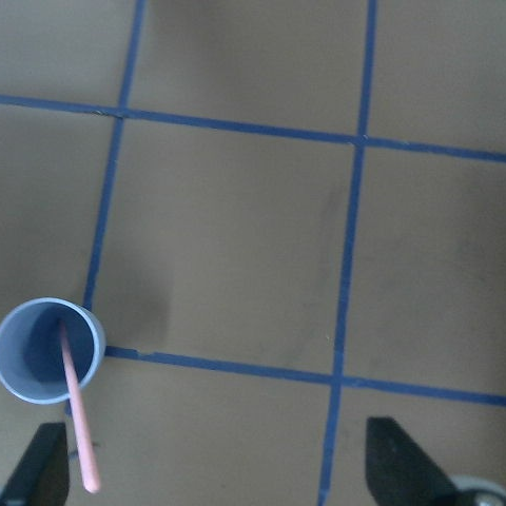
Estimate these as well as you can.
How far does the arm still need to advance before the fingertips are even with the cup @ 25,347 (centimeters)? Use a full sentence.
To be level with the cup @ 25,347, the gripper must still advance 25.5cm.

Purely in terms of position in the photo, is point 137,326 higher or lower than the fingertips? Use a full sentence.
Point 137,326 is higher in the photo.

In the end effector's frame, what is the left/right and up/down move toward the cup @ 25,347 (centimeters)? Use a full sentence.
It's 14.3cm to the left and 4.6cm down in the gripper's frame.

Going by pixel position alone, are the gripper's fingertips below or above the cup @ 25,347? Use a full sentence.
In the photo, the gripper's fingertips are below the cup @ 25,347.

